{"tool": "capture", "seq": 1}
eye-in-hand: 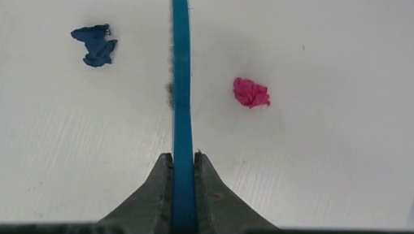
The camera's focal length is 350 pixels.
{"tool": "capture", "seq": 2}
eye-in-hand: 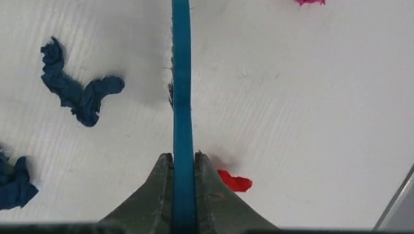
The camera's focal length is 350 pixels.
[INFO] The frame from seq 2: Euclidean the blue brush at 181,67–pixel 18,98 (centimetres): 19.2
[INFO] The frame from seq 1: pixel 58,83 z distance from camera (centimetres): 40.7
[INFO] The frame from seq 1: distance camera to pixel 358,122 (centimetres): 40.8
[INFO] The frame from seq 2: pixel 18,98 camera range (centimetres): 26.1
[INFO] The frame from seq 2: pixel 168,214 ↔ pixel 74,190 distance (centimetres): 24.3
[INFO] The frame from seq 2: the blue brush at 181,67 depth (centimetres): 12.6
